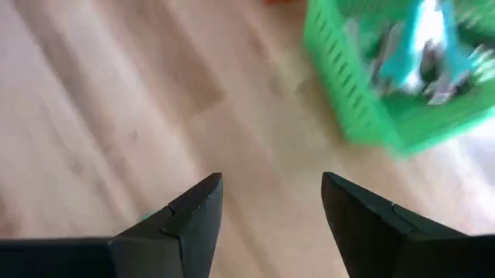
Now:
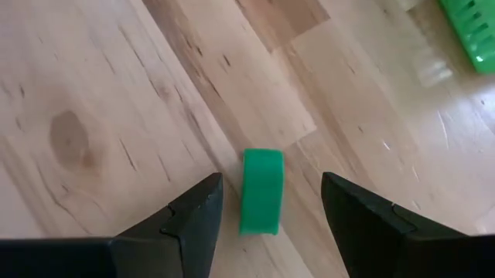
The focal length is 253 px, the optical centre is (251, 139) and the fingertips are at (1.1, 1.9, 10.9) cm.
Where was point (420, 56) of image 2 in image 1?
[303, 127]
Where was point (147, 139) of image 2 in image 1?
[60, 210]
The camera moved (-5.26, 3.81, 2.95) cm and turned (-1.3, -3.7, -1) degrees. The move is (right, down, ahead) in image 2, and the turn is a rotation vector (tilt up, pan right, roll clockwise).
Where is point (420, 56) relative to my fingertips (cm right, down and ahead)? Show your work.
Match in image 1: (303, 127)
Lens distortion: small
With the camera's turn undone = (303, 127) rotated by (1.3, 3.7, 1) degrees = (321, 122)
Disparity in x = 321 - 420 = -99 px
Pixels from centre = 321 - 251 = 70 px
Depth = (focal length * move right - pixels from centre * move ahead) / disparity = (253 * (-5.26) - 70 * 2.95) / (-99) = (-1330.78 - 206.5) / (-99) = -1537.28 / (-99) = 15.5 cm
Right of the camera ~ 10.5 cm
Down from the camera ~ -5.2 cm
From the fingertips = (right, down, depth) - fingertips = (10.5, -5.2, 15.5) - (1.1, 1.9, 10.9) = (9.4, -7.1, 4.6) cm
Between the fingers? no
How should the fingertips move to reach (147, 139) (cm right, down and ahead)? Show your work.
Match in image 1: (60, 210)
Lens distortion: small
With the camera's turn undone = (60, 210) rotated by (1.3, 3.7, 1) degrees = (84, 198)
Disparity in x = 84 - 147 = -63 px
Pixels from centre = 84 - 251 = -167 px
Depth = (focal length * move right - pixels from centre * move ahead) / disparity = (253 * (-5.26) - (-167) * 2.95) / (-63) = (-1330.78 - (-492.65)) / (-63) = -838.13 / (-63) = 13.3 cm
Right of the camera = (x - centre x) * depth / focal length = (147 - 251) * 13.3 / 253 = -5.5 cm
Down from the camera = (y - centre y) * depth / focal length = (139 - 139) * 13.3 / 253 = 0.0 cm
From the fingertips = (right, down, depth) - fingertips = (-5.5, 0.0, 13.3) - (1.1, 1.9, 10.9) = (-6.6, -1.9, 2.4) cm
Between the fingers? no
